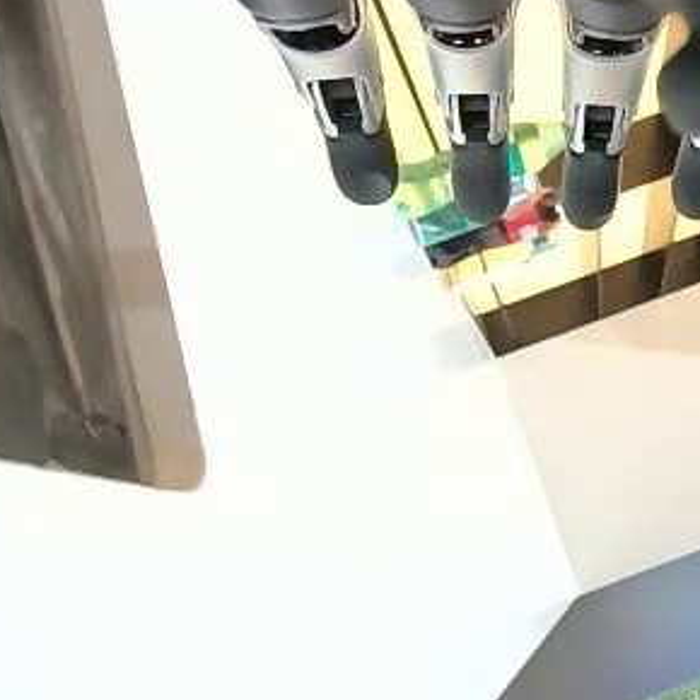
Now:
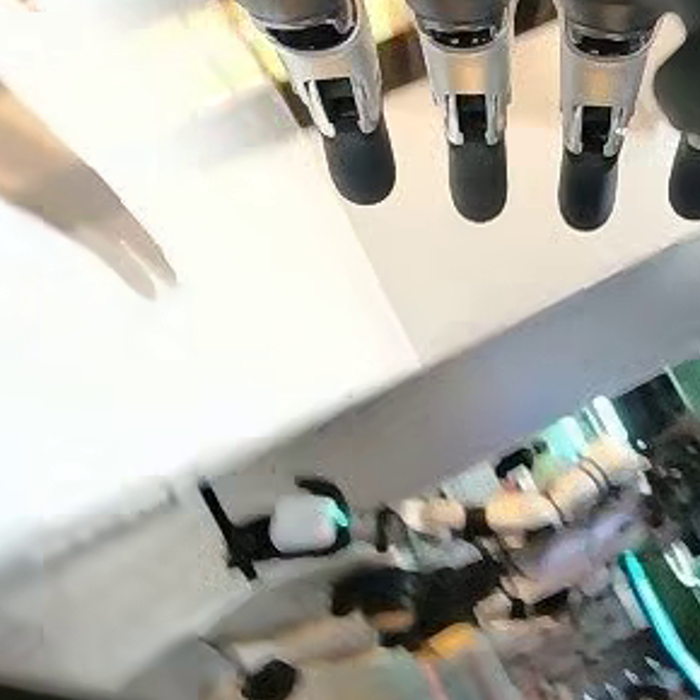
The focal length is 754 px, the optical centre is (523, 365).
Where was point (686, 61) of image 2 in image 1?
on the gripper
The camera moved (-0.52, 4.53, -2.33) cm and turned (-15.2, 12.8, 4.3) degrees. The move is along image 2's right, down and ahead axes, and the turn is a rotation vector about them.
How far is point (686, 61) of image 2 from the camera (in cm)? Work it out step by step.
Same point in image 1: it moves with the camera, so can't triangulate
Estimated depth ≈ 6.6 cm
